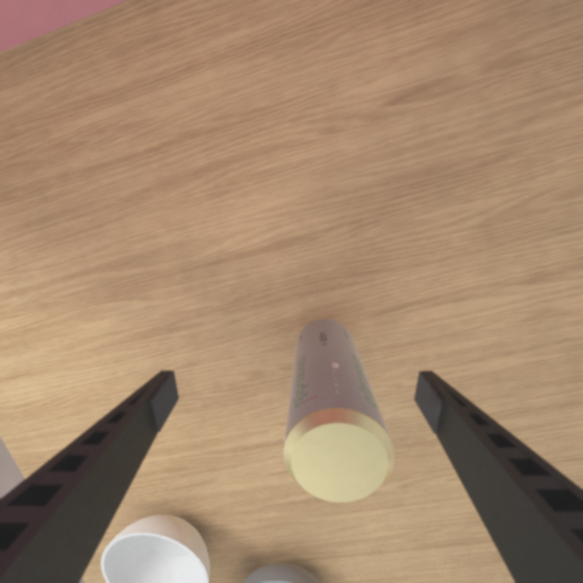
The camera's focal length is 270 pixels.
- What distance separates the bowl located at (156, 553) from the camera? Use a full sentence.
- The bowl located at (156, 553) appears at a camera distance of 32.9 cm.
- is the can located at (334, 419) more distant from the lens than the point at (172, 264)
Return a boolean.
- False
- I want to know how far the point at (454, 51) is from the point at (61, 364). Use a full sentence.
- From the point at (454, 51) to the point at (61, 364) it is 44.8 cm.
- How far into the scene is the point at (476, 187), counting from the camera? Use a full sentence.
- The estimated depth of the point at (476, 187) from the camera is 21.5 cm.
- Estimate depth: the point at (454, 51). Use a full sentence.
- Seen from the camera, the point at (454, 51) lies at a depth of 19.5 cm.
- Where along the depth axis is the point at (80, 346), counting from the camera? Use a full sentence.
- The camera is separated from the point at (80, 346) by 27.4 cm.
- For this image, is the point at (61, 364) less than 40 cm away from the camera? Return a boolean.
- True
- Say how far the can located at (334, 419) is from the bowl located at (156, 553). Use a full sentence.
- The straight-line distance between the can located at (334, 419) and the bowl located at (156, 553) is 38.4 cm.
